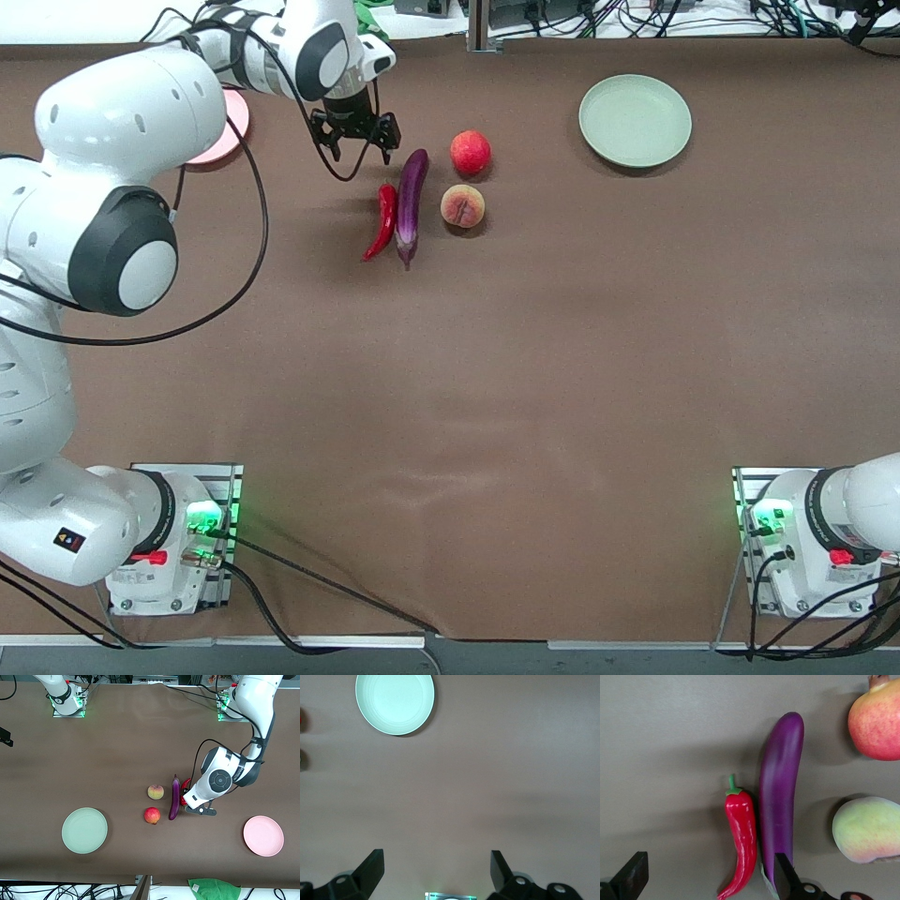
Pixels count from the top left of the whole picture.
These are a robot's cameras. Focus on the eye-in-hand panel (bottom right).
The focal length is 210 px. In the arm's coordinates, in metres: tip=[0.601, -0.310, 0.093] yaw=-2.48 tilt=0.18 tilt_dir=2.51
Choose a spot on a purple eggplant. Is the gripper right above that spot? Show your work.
Purple eggplant: at (778, 796)
Where the gripper would land: (712, 806)
Offset right in the image ~ 0.070 m
Offset up in the image ~ 0.024 m
Image right, in the arm's axes = (cos(yaw), sin(yaw)) = (cos(-2.48), sin(-2.48)) = (-0.789, -0.614)
Image up, in the arm's axes = (-sin(yaw), cos(yaw)) = (0.614, -0.789)
Move = offset right * image right + offset up * image up = 0.070 * (-0.789, -0.614) + 0.024 * (0.614, -0.789) = (-0.040, -0.062) m
Goal = tip + move = (0.601, -0.310) + (-0.040, -0.062) = (0.561, -0.372) m
Length of the move = sqrt((-0.040)**2 + (-0.062)**2) = 0.074 m
Lined up (within 0.02 m)? 0.074 >= 0.02, so no
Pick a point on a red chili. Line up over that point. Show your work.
Red chili: at (741, 839)
Where the gripper would land: (712, 806)
Offset right in the image ~ 0.033 m
Offset up in the image ~ -0.032 m
Image right, in the arm's axes = (cos(yaw), sin(yaw)) = (cos(-2.48), sin(-2.48)) = (-0.789, -0.614)
Image up, in the arm's axes = (-sin(yaw), cos(yaw)) = (0.614, -0.789)
Move = offset right * image right + offset up * image up = 0.033 * (-0.789, -0.614) + (-0.032) * (0.614, -0.789) = (-0.046, 0.005) m
Goal = tip + move = (0.601, -0.310) + (-0.046, 0.005) = (0.555, -0.305) m
Length of the move = sqrt((-0.046)**2 + 0.005**2) = 0.046 m
Lined up already (within 0.02 m)? 0.046 >= 0.02, so no
